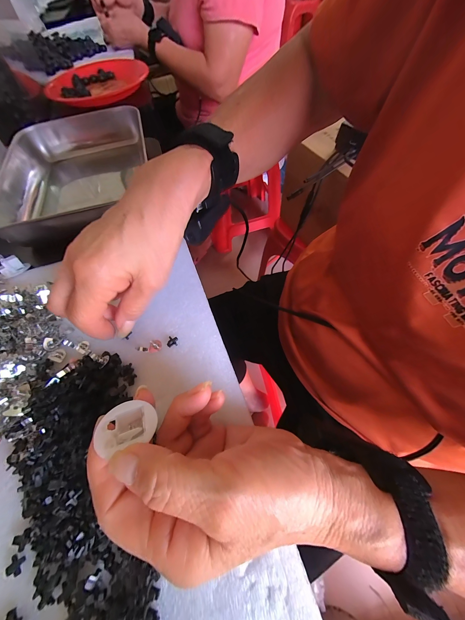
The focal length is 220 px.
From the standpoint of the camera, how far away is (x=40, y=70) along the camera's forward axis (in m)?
0.588

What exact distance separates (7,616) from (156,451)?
14.3 centimetres

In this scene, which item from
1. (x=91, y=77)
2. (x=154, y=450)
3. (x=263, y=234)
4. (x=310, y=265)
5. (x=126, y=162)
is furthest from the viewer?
(x=263, y=234)

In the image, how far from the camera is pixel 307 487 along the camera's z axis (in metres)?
0.107

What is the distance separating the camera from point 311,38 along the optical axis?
0.195m

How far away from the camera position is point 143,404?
13.7cm

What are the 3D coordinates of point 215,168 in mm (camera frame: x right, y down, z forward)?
(-15, -117, 184)

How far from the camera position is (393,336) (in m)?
0.184

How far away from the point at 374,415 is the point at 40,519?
28.9 cm

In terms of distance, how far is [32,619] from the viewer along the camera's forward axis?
4.93 inches

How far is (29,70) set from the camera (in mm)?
575

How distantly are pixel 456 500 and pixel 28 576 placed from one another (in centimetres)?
26.0

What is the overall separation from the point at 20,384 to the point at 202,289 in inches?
6.75

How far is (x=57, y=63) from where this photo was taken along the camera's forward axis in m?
0.606

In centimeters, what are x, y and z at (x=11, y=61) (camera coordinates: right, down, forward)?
(-53.6, -60.1, 53.3)

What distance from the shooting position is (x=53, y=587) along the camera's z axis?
130 mm

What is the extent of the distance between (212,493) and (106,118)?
52.1 centimetres

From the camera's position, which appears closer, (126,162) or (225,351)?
(225,351)

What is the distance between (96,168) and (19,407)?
43.8 cm

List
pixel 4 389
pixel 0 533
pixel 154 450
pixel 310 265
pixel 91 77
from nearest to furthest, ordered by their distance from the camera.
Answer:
pixel 154 450
pixel 0 533
pixel 4 389
pixel 310 265
pixel 91 77

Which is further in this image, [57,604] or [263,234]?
[263,234]

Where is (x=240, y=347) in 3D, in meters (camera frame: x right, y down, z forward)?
(0.018, 0.084, 0.491)
